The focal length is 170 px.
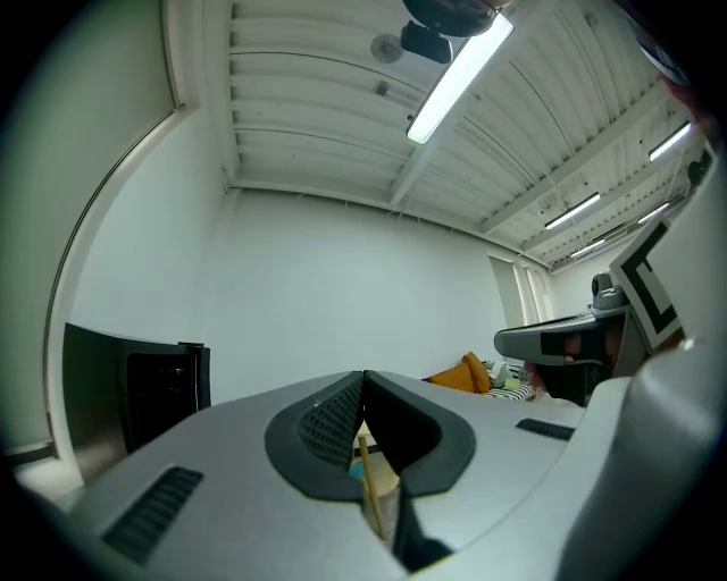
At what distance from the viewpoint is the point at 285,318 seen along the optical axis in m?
1.486

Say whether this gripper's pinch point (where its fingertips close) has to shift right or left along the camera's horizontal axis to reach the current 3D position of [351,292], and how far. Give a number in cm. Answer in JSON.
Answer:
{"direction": "left", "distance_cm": 12.1}

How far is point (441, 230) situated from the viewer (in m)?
2.608

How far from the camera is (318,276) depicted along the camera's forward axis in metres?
1.711

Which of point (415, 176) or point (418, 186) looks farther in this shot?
point (418, 186)

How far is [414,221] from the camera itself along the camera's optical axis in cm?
244.7

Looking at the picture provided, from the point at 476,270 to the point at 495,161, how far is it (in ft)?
5.648

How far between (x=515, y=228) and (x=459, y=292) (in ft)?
7.520

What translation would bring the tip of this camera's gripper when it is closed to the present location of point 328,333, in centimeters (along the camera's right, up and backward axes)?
(-32.6, -38.6, -146.8)

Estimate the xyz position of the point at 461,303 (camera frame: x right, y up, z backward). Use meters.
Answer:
(1.428, -0.239, -2.253)

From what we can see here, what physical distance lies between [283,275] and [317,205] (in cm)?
99.5

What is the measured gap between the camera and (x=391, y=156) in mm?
1645

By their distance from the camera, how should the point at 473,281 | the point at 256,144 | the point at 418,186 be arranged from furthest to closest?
1. the point at 473,281
2. the point at 418,186
3. the point at 256,144

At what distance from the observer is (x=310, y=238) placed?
71.19 inches

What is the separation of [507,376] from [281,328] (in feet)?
8.894

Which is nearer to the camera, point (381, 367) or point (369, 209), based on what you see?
point (381, 367)

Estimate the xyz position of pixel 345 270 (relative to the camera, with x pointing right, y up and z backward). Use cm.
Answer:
(-17.8, 17.7, -183.2)

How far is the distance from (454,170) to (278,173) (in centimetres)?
218.5

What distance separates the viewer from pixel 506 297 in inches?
113.40

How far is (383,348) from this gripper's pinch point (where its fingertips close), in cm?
170.7

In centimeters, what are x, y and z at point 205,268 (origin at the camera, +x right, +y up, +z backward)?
(-149.5, 17.7, -128.5)

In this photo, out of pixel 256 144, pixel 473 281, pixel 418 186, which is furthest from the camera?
pixel 473 281

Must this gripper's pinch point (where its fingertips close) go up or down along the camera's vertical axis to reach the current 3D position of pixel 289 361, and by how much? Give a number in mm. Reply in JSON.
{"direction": "down", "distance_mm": 610}

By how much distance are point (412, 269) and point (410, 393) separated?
85.70 inches

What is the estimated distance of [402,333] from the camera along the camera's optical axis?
5.981 feet

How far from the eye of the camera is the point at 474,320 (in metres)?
2.244

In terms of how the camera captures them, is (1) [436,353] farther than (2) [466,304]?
No
